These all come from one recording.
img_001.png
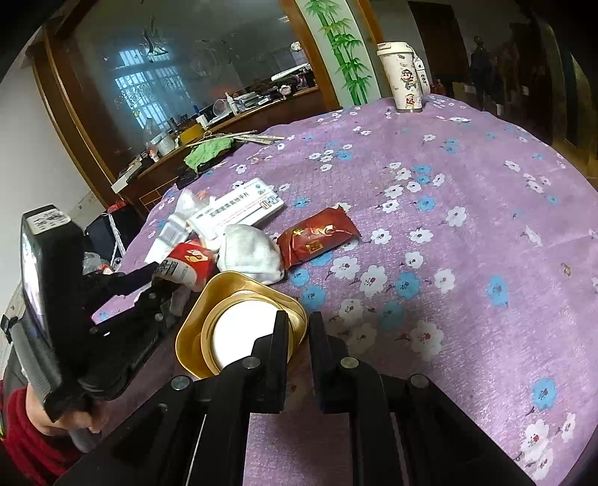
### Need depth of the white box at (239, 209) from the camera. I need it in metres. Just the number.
0.252

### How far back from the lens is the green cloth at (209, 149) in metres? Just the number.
0.553

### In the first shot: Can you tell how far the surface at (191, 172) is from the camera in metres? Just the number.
0.561

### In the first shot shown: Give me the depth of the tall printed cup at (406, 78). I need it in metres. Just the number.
0.357

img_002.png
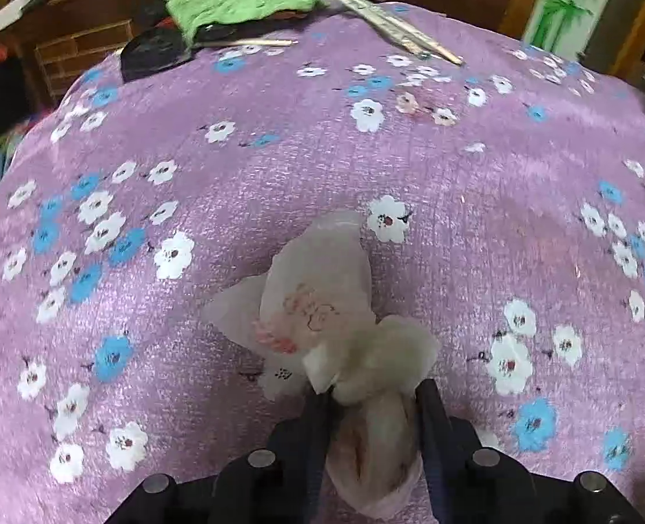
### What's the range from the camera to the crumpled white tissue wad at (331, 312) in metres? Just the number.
0.097

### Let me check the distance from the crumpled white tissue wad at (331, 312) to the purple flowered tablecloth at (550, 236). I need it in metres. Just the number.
0.149

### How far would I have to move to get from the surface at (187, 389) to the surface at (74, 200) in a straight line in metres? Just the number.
0.147

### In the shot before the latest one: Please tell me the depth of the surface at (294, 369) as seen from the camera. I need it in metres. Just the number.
0.142

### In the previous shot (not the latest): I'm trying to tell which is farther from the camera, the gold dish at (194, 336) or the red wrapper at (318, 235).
red wrapper

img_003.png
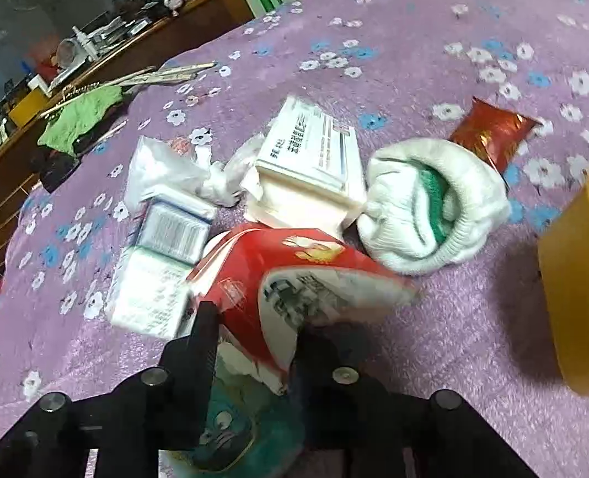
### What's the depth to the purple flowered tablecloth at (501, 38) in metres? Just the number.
0.245

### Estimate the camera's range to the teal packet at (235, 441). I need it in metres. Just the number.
0.112

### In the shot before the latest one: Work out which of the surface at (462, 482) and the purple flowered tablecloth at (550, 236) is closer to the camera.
surface at (462, 482)

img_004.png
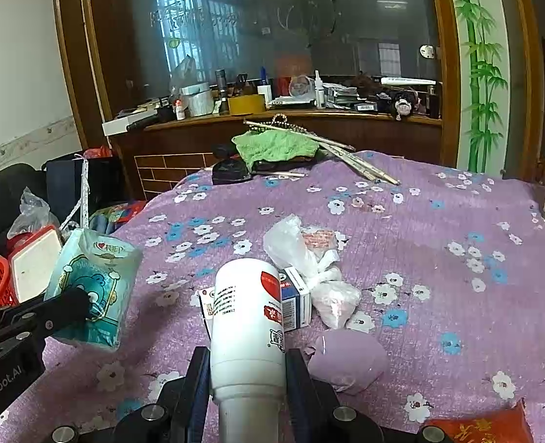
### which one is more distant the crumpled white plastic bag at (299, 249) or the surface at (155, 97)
surface at (155, 97)

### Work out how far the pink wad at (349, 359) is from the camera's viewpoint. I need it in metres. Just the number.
0.159

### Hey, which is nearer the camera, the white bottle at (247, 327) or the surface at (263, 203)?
white bottle at (247, 327)

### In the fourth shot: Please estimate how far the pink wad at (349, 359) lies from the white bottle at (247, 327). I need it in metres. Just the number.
0.089

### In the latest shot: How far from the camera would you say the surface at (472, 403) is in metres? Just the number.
0.139

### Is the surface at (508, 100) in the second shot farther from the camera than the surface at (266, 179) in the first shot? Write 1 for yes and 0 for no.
0

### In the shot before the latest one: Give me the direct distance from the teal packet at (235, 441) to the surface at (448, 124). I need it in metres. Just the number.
0.223

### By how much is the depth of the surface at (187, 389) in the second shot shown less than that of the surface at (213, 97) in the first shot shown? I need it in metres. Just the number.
0.671

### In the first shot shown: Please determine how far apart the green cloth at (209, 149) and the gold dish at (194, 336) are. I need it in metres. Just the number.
0.572

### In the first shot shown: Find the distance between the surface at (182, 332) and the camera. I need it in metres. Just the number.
0.130

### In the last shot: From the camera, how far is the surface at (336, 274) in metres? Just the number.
0.234

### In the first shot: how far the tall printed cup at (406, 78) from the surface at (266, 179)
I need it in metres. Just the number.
0.410

